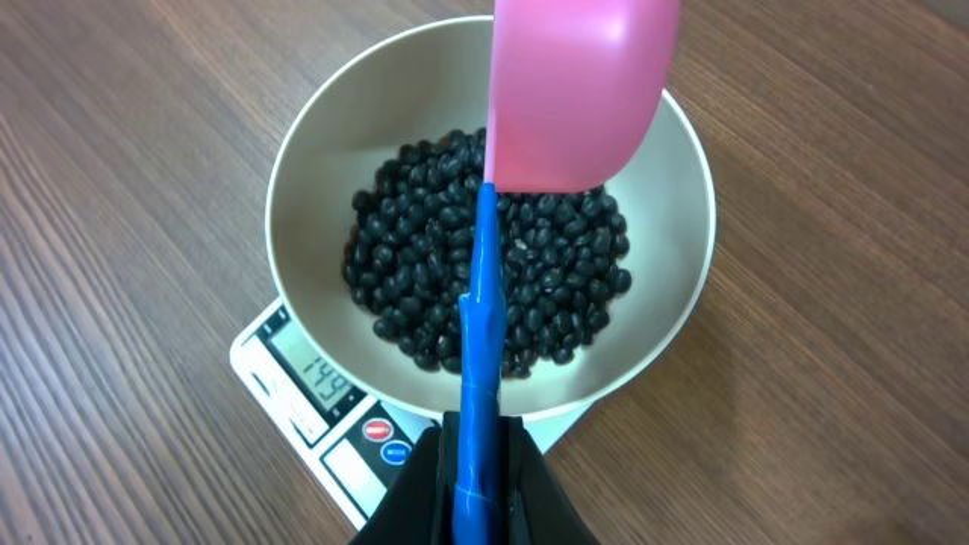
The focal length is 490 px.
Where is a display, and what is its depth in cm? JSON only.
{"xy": [327, 385], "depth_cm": 25.0}
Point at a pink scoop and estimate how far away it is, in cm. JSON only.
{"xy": [580, 50], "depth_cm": 8.4}
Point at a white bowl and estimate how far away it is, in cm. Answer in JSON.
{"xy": [405, 93], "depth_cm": 22.9}
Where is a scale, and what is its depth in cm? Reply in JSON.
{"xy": [352, 433], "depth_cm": 24.0}
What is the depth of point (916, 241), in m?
0.275
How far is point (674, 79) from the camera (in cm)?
31.7
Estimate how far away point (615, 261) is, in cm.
23.3
